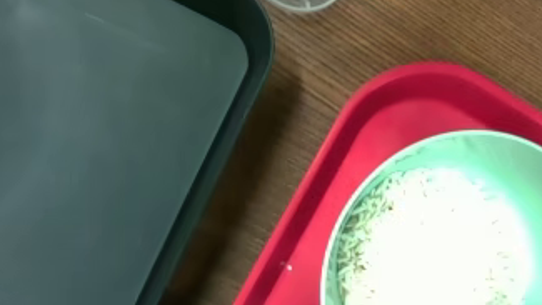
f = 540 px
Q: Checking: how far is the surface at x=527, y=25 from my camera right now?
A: about 24.9 cm
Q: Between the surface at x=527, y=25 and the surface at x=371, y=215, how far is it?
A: about 12.2 cm
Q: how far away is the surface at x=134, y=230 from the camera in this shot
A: about 24.4 cm
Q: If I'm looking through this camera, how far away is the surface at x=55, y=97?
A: about 24.3 cm
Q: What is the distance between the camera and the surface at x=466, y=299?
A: about 23.3 cm
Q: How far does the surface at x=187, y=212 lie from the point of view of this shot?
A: about 23.6 cm
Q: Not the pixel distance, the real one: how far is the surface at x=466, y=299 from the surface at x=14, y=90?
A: about 21.4 cm
